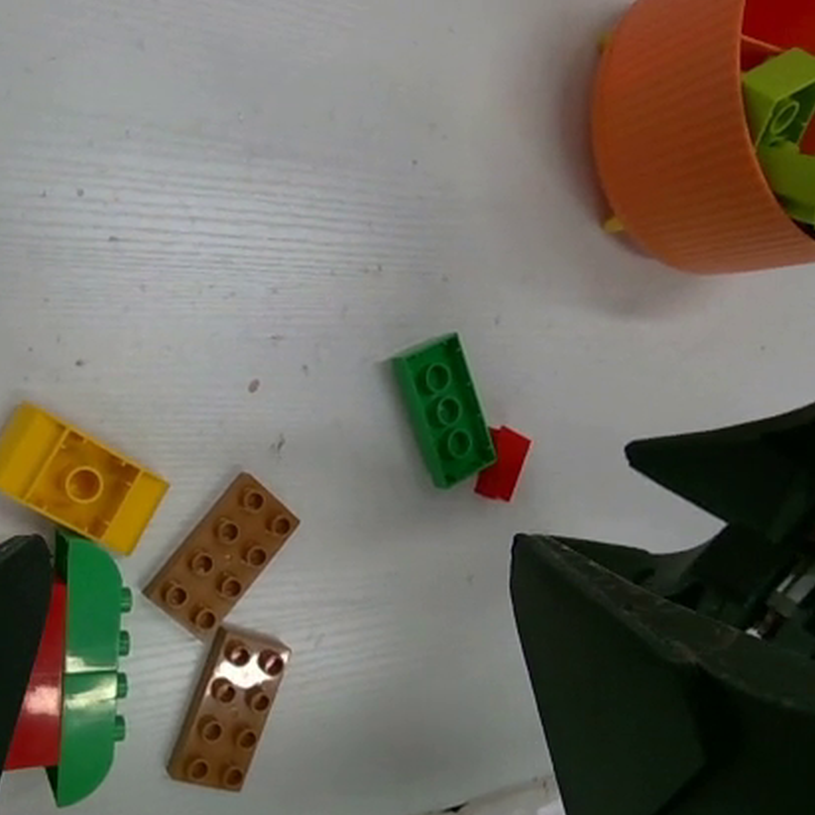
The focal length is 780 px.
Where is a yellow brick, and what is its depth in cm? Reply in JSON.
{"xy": [46, 465], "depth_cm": 26.5}
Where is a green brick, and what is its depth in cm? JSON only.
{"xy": [433, 375], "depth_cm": 35.1}
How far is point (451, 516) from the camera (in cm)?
36.8
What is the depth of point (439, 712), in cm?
37.4
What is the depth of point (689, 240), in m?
0.358
